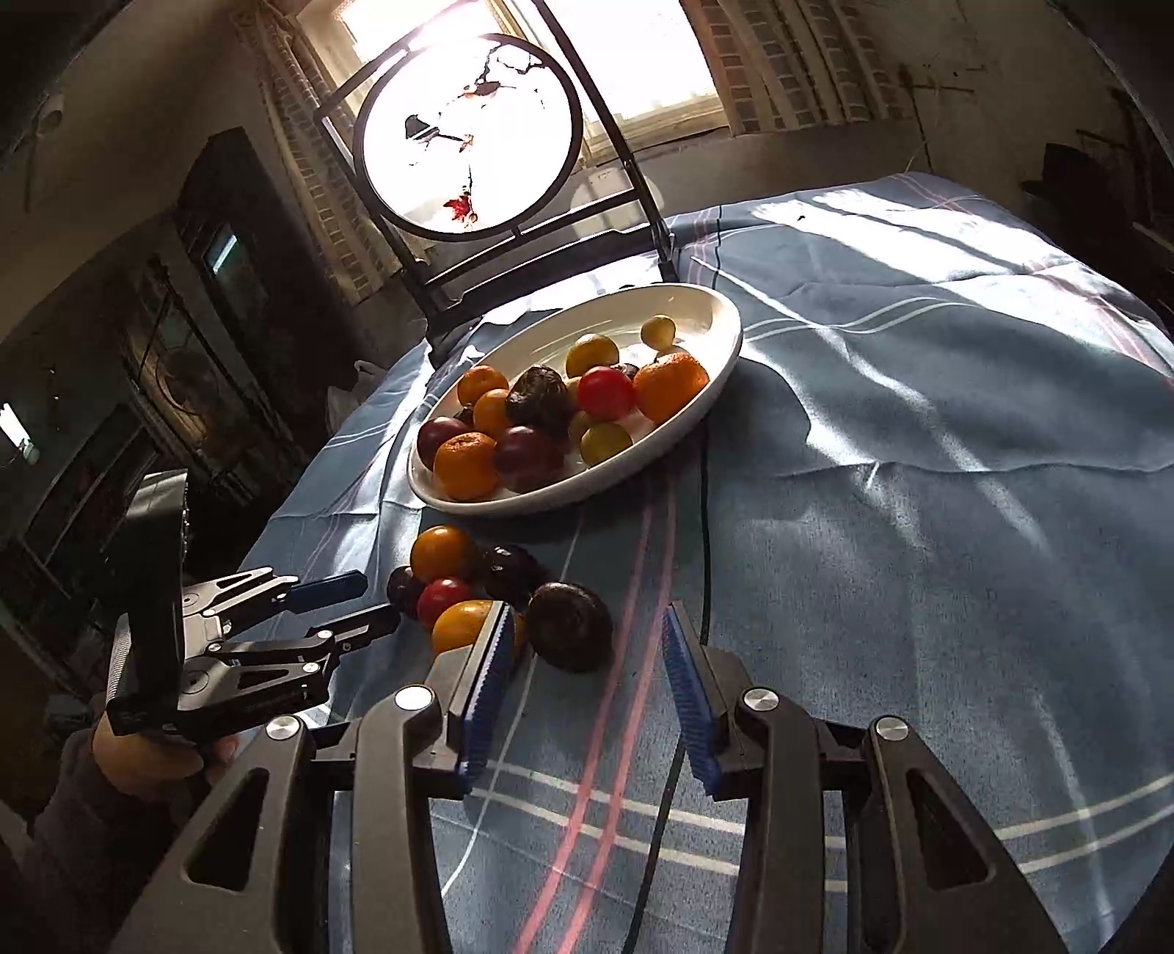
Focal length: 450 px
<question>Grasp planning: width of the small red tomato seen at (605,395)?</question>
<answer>roughly 3.2 centimetres</answer>
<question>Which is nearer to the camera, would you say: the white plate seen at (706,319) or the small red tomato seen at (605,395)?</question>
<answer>The small red tomato is closest.</answer>
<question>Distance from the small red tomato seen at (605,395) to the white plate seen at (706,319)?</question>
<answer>About 12.7 centimetres.</answer>
